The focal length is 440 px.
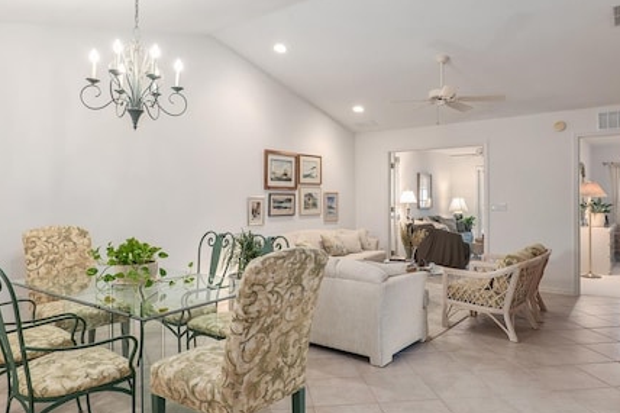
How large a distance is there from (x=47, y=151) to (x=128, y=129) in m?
0.85

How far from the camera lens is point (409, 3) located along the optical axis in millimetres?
4379

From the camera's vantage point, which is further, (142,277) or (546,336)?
(546,336)

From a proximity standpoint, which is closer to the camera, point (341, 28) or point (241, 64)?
point (341, 28)

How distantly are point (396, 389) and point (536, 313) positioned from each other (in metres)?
2.49

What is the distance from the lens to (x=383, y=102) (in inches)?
267

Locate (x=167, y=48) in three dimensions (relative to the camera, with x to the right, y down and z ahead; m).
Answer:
(-1.64, -1.81, 5.03)

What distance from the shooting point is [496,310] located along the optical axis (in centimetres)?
432

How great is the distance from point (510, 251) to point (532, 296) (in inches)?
78.2

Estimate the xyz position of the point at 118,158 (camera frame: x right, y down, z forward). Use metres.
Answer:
(-2.01, -0.50, 4.61)

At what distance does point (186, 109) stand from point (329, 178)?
311 centimetres

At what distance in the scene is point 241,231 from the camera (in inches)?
232

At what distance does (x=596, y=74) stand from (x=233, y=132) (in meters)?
4.41

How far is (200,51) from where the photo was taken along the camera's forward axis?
540 centimetres

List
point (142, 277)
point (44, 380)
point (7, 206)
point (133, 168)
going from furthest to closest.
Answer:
point (133, 168)
point (7, 206)
point (142, 277)
point (44, 380)

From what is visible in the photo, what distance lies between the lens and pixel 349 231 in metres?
7.34

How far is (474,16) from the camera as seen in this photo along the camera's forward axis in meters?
4.38

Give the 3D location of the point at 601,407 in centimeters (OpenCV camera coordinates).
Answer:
(188, 129, 289)

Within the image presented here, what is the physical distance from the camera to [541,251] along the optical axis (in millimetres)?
4650

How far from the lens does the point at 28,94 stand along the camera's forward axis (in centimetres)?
393

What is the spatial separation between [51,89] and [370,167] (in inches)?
212

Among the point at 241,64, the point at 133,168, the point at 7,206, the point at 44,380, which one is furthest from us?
the point at 241,64

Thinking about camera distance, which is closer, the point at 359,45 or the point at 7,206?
the point at 7,206
